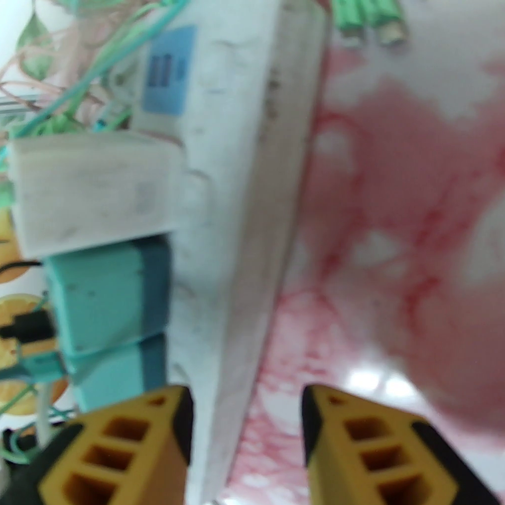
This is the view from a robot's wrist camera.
Question: Does the gripper move away from the white adapter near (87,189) when it travels right? (yes/no)
Answer: yes

Question: Hey, the place where the white power strip near (244,62) is: how would the white adapter near (87,189) have to move to get there, in the camera's left/right, up/down and forward/back? Use meters. Use signs: + is right and up and forward.
Answer: (+0.044, +0.035, -0.003)

